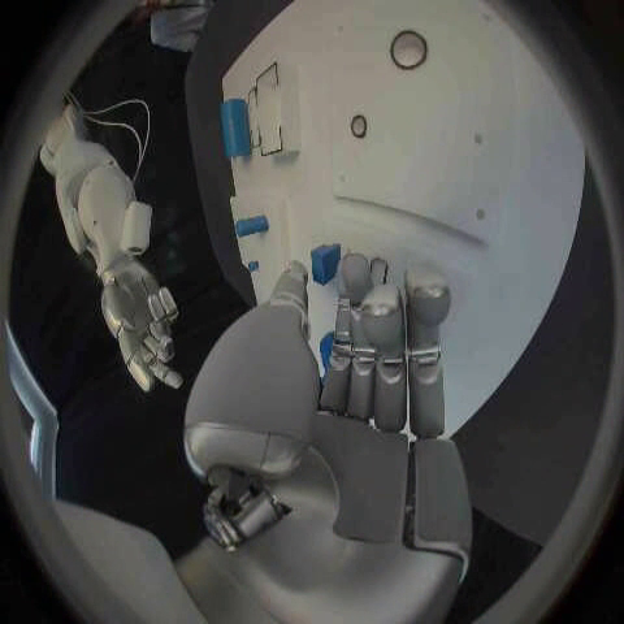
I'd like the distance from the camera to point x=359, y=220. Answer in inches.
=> ~4.9 in
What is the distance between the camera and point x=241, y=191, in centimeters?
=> ~24.6 cm
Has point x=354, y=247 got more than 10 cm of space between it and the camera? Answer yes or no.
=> yes
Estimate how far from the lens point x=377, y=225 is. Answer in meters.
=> ~0.114 m
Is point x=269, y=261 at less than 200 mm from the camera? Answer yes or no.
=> no
